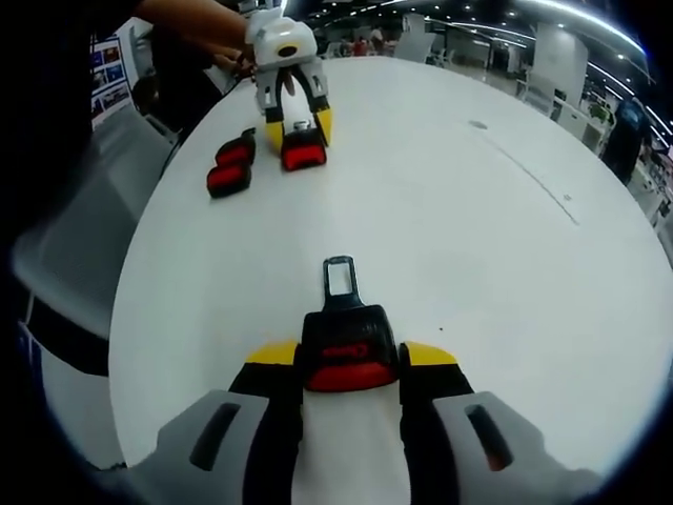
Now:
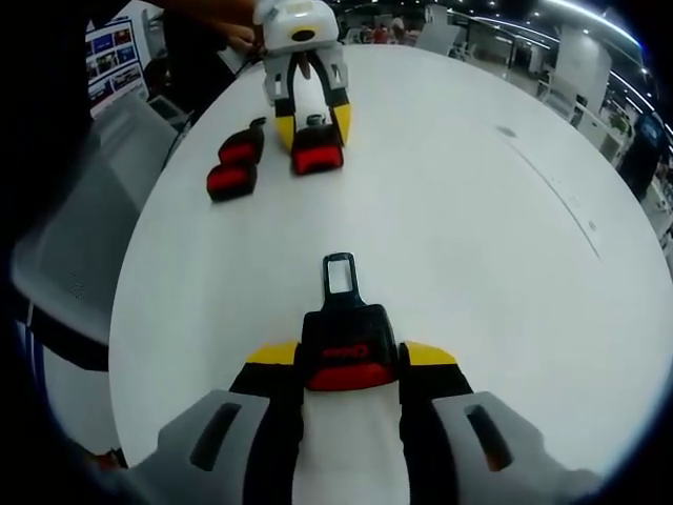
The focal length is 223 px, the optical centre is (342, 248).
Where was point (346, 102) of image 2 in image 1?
[327, 107]
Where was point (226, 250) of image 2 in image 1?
[225, 237]
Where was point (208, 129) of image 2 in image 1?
[202, 140]
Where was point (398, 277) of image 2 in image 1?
[379, 247]
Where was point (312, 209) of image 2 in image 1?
[302, 199]
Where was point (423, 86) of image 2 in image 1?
[402, 93]
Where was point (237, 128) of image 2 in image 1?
[231, 137]
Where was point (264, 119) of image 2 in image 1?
[254, 129]
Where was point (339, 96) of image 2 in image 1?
[320, 102]
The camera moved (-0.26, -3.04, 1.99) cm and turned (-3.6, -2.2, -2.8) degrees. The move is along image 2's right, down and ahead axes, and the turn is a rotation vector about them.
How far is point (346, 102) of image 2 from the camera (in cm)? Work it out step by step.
In image 1: (327, 107)
Lens distortion: too large to triangulate
Depth ≈ 21.8 cm
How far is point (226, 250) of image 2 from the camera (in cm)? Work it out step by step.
In image 1: (225, 237)
Lens distortion: too large to triangulate
Depth ≈ 17.9 cm
